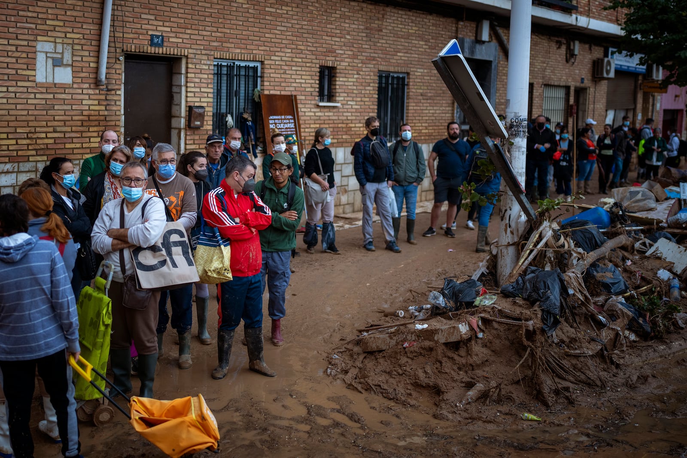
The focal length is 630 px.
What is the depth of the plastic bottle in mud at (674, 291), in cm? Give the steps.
Edge pixels: (674, 277), (675, 301)
Physical span: about 28.0 cm
Span in the image = sqrt((675 - 674)^2 + (301 - 277)^2) = 24 px
Distance from the camera = focal length * physical span / span in the image = 630 * 28.0 / 24 = 735.0 cm
